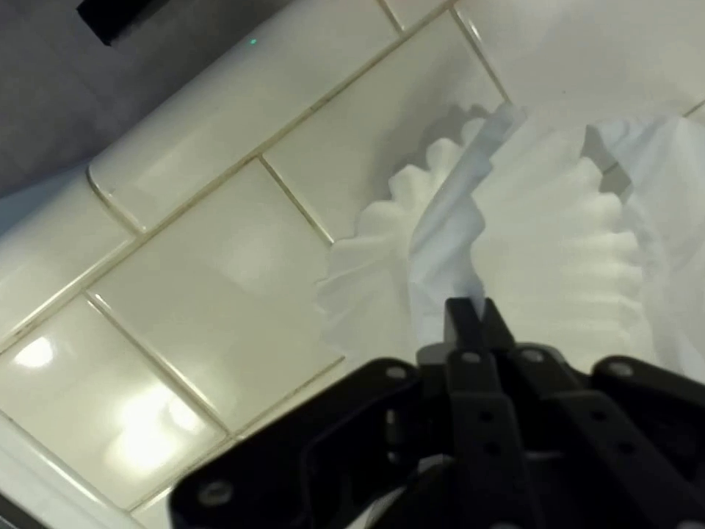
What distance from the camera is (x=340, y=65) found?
0.249 metres

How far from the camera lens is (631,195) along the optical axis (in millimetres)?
262

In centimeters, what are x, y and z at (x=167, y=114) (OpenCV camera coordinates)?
(-8.6, -6.9, 25.4)

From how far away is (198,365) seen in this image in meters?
0.294

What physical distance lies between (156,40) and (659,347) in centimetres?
113.1

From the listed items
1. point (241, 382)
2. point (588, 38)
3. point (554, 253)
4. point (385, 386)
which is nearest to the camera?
point (385, 386)

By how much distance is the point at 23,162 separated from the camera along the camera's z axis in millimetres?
1186

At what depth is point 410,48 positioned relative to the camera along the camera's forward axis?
25.0 cm

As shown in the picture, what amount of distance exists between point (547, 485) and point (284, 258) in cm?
20.6

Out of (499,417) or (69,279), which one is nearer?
(499,417)

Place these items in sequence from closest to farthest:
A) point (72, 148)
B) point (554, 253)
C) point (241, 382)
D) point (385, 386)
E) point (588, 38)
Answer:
point (385, 386) < point (554, 253) < point (588, 38) < point (241, 382) < point (72, 148)

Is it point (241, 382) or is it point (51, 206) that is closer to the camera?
point (51, 206)

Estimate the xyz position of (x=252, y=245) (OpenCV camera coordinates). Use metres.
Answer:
(-0.050, -0.010, 0.275)

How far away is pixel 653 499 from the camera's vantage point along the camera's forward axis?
0.240ft

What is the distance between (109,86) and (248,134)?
1051mm

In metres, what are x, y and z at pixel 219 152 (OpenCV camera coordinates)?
(-0.062, -0.053, 0.258)

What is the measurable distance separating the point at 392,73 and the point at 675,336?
0.215 meters

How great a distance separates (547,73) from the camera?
0.848 ft

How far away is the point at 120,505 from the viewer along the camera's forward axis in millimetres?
319

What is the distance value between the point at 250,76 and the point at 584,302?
174mm

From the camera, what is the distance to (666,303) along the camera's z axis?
295 millimetres

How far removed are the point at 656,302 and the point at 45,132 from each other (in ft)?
4.051

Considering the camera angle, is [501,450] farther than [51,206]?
No
